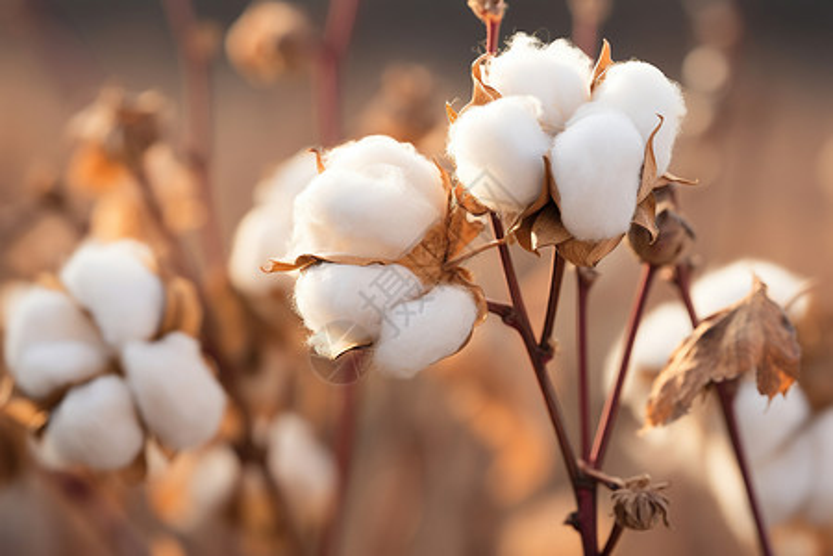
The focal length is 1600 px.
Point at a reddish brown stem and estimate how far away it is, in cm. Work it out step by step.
Pixel: (622, 371)
Opposite edges: (595, 467), (650, 265)
Size in pixels = √((650 − 595)² + (467 − 265)²) = 209 px
Physical size ≈ 6.7 cm
Depth = focal length × physical size ÷ size in pixels = 1600 × 6.7 ÷ 209 = 51.3 cm
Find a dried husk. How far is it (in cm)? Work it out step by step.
Pixel: (728, 356)
Opposite edges: (646, 408), (789, 321)
Size in pixels = √((789 − 646)² + (408 − 321)²) = 167 px
Physical size ≈ 5.2 cm
Depth = focal length × physical size ÷ size in pixels = 1600 × 5.2 ÷ 167 = 49.8 cm
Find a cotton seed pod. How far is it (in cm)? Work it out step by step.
Pixel: (361, 215)
Opposite edges: (295, 217), (441, 212)
Size in pixels = √((441 − 295)² + (217 − 212)²) = 146 px
Physical size ≈ 4.3 cm
Depth = focal length × physical size ÷ size in pixels = 1600 × 4.3 ÷ 146 = 47.1 cm
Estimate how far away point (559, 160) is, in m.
0.45
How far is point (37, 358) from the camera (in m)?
0.58
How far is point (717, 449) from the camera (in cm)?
60.6
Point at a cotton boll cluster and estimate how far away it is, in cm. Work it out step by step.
Pixel: (571, 132)
Opposite edges: (452, 125), (672, 143)
Size in pixels = √((672 − 452)² + (143 − 125)²) = 221 px
Physical size ≈ 6.2 cm
Depth = focal length × physical size ÷ size in pixels = 1600 × 6.2 ÷ 221 = 44.9 cm
